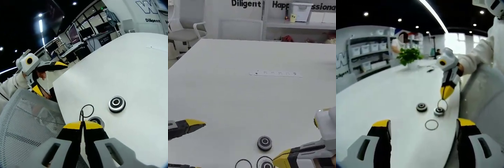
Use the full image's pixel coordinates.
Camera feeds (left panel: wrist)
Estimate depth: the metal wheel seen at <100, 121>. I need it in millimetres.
147 mm
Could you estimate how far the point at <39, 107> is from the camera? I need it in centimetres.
23.5 cm
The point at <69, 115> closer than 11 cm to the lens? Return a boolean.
false
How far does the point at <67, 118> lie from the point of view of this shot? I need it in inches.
8.6 in
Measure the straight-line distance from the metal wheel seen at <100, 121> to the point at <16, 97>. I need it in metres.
0.281 m
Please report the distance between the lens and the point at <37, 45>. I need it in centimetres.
406.8 cm
